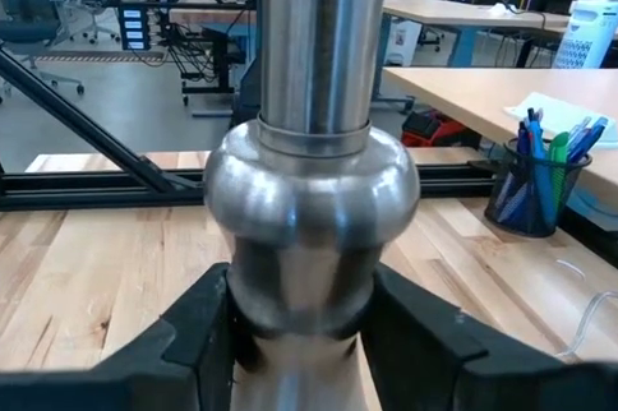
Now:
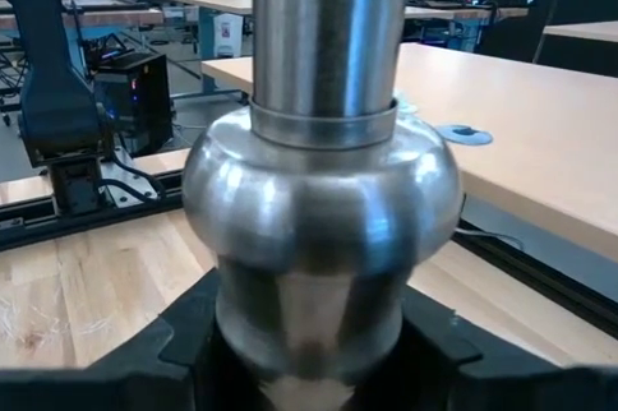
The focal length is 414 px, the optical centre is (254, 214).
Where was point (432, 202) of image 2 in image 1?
moved
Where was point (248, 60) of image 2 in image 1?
[431, 72]
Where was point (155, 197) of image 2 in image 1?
hidden
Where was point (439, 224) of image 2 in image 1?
moved
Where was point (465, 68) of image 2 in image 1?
out of view
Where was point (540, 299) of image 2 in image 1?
out of view
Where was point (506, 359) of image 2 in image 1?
on the gripper
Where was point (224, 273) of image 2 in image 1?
on the gripper
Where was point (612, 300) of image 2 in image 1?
out of view
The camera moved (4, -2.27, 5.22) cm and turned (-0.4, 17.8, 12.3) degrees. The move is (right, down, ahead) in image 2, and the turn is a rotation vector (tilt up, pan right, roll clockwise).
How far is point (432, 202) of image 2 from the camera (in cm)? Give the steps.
Same point in image 1: it moved, so can't triangulate
Estimated depth ~ 6.0 cm
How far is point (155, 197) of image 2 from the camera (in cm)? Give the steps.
Same point in image 1: hidden, so can't triangulate
Estimated depth ~ 51.7 cm
